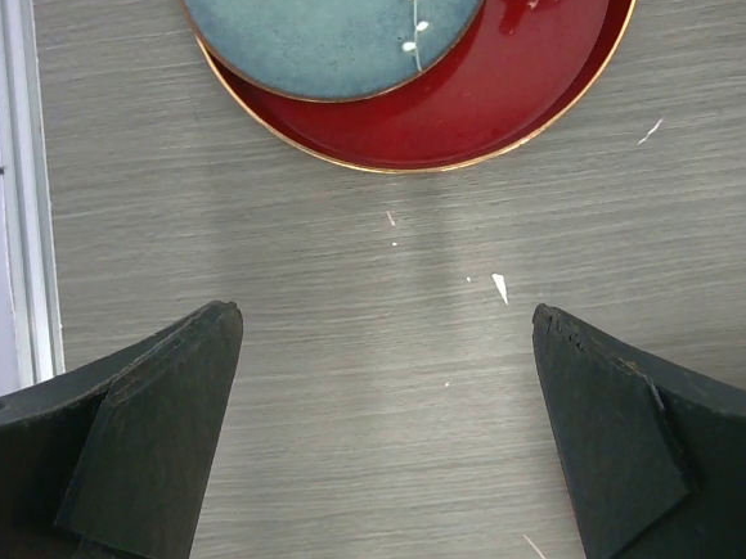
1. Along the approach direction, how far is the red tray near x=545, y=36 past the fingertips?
approximately 25.0 cm
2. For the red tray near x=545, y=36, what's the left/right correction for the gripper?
right by 10.6 cm
